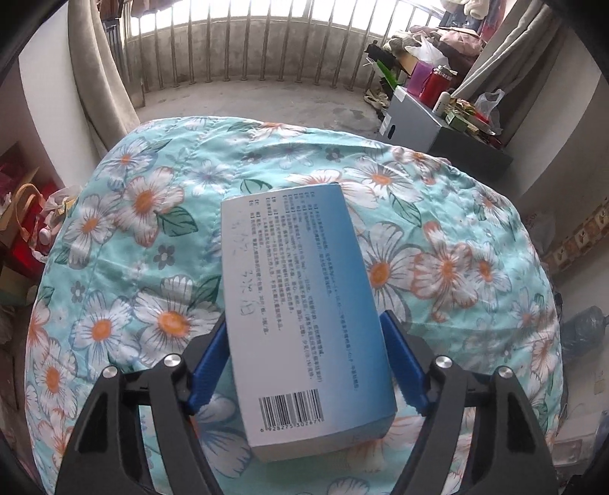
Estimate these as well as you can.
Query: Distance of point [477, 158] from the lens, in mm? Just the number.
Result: 719
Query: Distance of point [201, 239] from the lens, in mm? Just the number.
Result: 148
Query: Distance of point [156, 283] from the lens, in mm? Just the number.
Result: 133
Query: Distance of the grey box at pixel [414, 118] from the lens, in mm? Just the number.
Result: 719
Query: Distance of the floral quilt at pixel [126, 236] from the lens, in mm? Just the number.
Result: 144
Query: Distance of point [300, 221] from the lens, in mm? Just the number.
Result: 123
